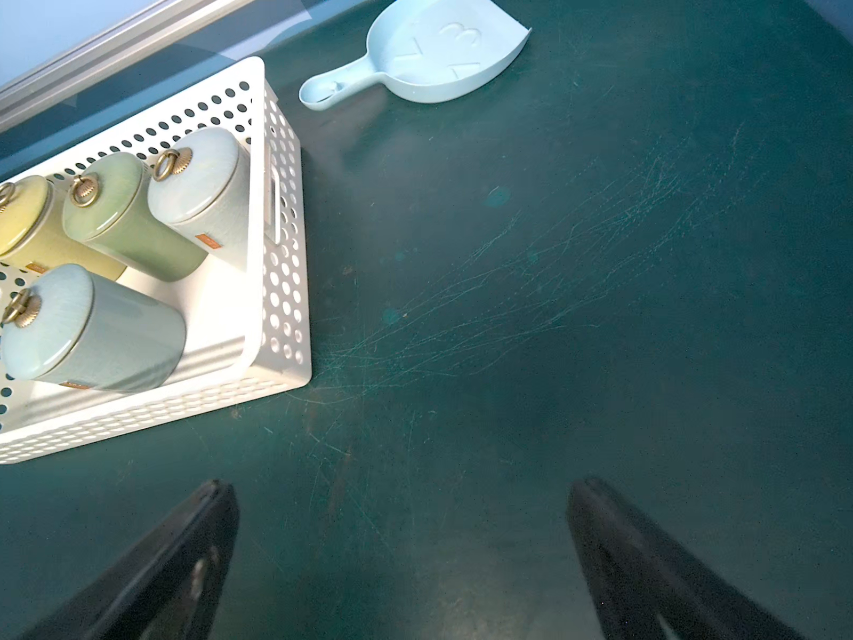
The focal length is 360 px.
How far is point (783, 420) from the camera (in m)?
0.187
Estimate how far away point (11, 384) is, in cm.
34.7
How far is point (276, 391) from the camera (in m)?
0.270
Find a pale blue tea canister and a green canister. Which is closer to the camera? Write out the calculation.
Pale blue tea canister: at (87, 334), depth ≈ 25.4 cm
Green canister: at (109, 218), depth ≈ 28.5 cm
Compare the depths: 25.4 < 28.5
Closer: pale blue tea canister
